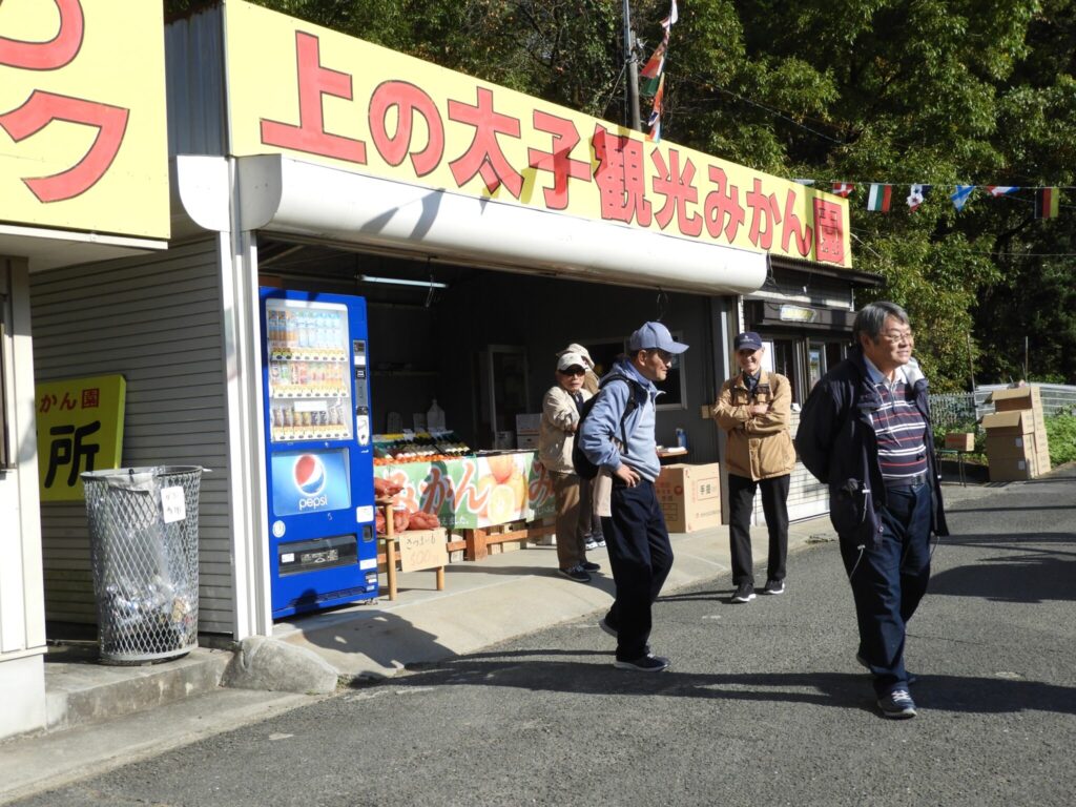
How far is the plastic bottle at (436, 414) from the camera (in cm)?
1100.0
